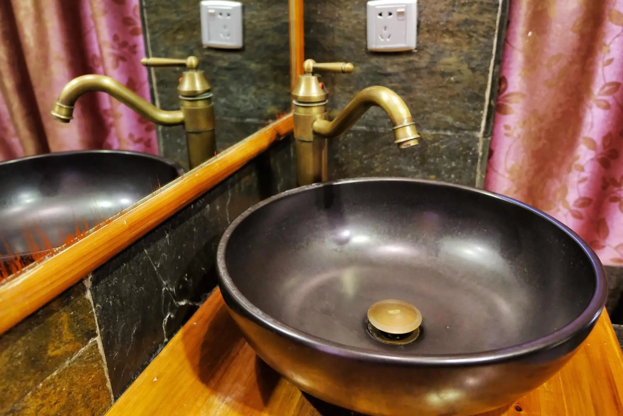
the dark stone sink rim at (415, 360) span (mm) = 352
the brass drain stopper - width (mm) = 61
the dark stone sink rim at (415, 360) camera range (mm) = 537
